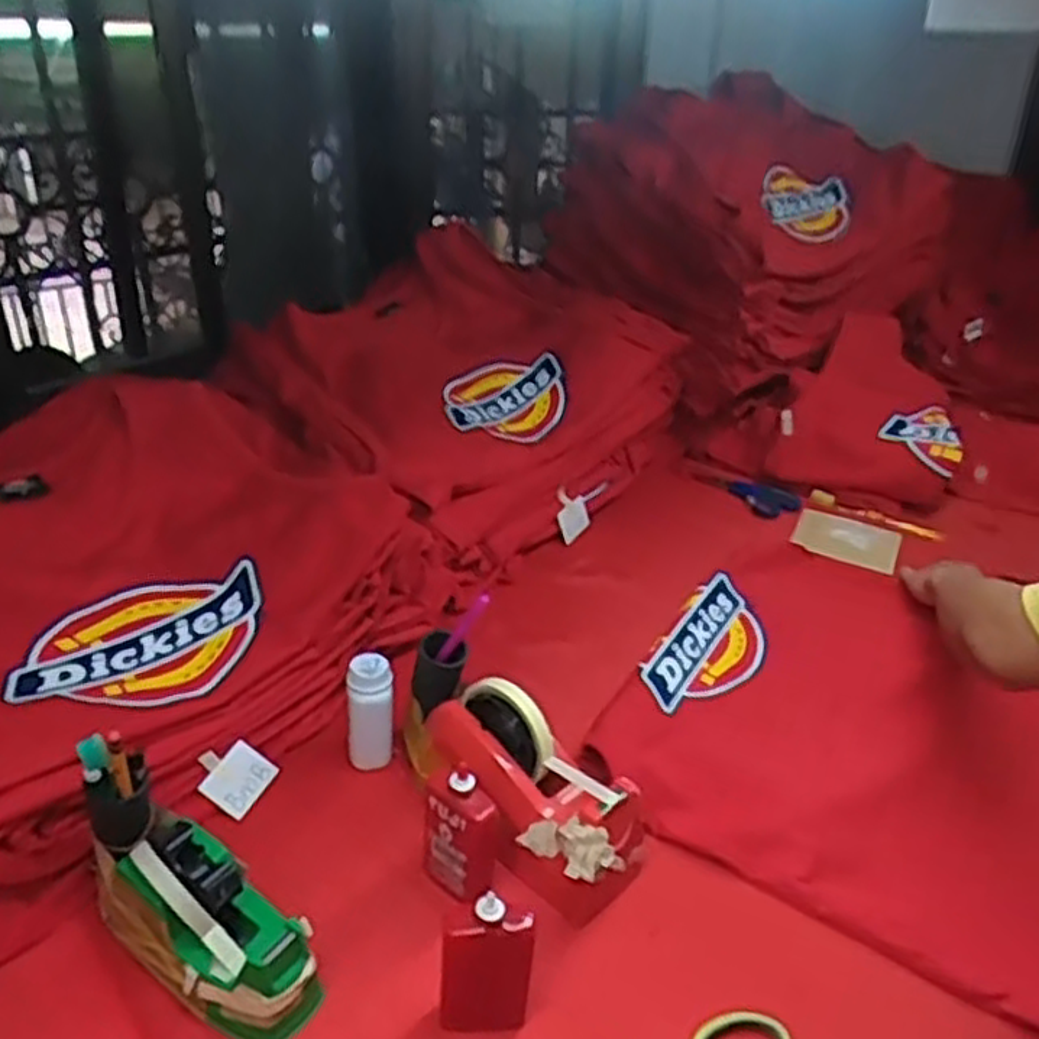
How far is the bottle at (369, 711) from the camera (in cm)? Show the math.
Opposite edges: (368, 651), (371, 771)
Physical size ≈ 10.0 cm
Size in the image = √((371 − 368)² + (771 − 651)²) = 120 px
Focal length ≈ 940 px
Distance = focal length × physical size / size in the image = 940 × 10.0 / 120 = 78.3 cm
